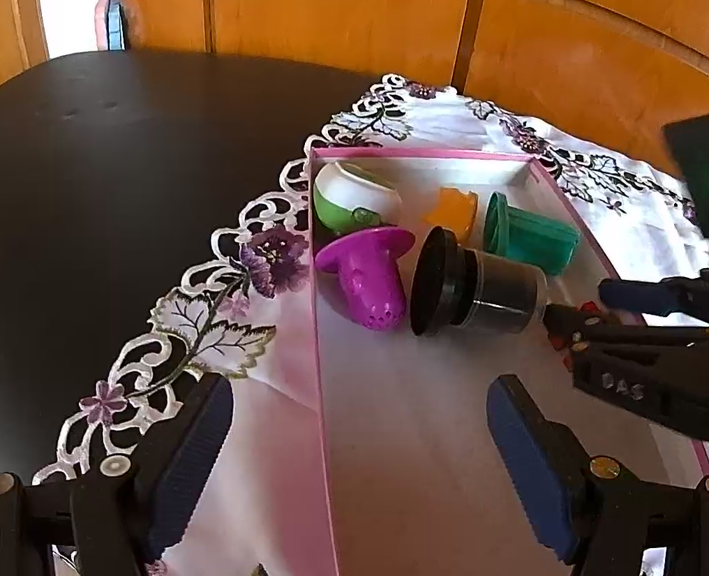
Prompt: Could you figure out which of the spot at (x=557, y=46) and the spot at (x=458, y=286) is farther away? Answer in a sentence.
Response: Seen from the camera, of the spot at (x=557, y=46) and the spot at (x=458, y=286) the further one is the spot at (x=557, y=46).

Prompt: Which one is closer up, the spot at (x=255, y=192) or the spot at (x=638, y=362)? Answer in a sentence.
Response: Comparing the spot at (x=255, y=192) and the spot at (x=638, y=362), the smaller distance from the camera belongs to the spot at (x=638, y=362).

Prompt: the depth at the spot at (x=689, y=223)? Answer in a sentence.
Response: The spot at (x=689, y=223) lies at roughly 14.0 inches from the camera.

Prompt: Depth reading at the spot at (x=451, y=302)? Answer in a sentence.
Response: From the lens, the spot at (x=451, y=302) is about 7.9 inches away.

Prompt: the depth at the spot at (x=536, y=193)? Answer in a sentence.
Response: The camera sees the spot at (x=536, y=193) at a depth of 12.7 inches.

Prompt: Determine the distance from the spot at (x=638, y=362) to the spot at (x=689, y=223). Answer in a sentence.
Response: A string stretched from the spot at (x=638, y=362) to the spot at (x=689, y=223) would measure 13.9 inches.

